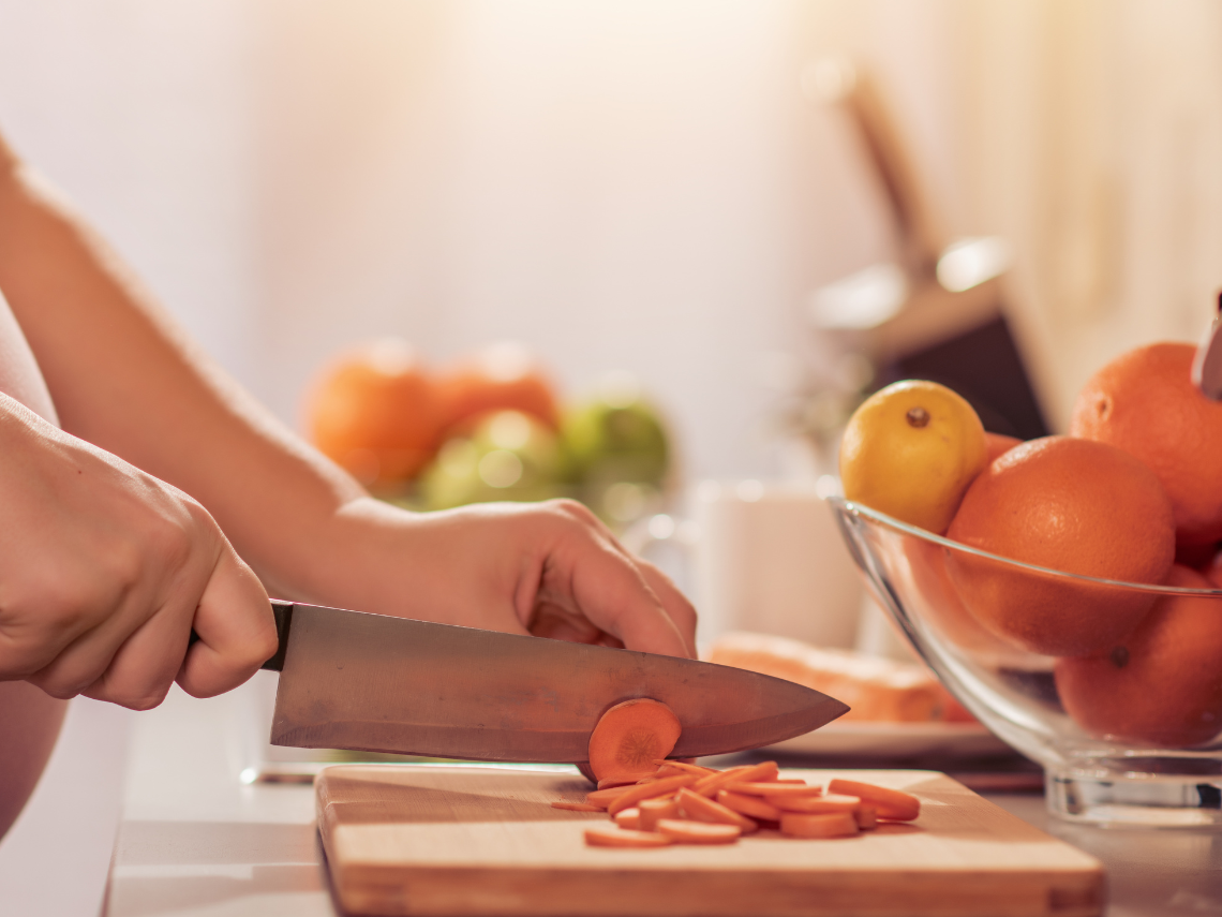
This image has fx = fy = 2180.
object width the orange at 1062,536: 3in
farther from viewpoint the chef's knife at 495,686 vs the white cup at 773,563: The white cup
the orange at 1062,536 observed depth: 33in
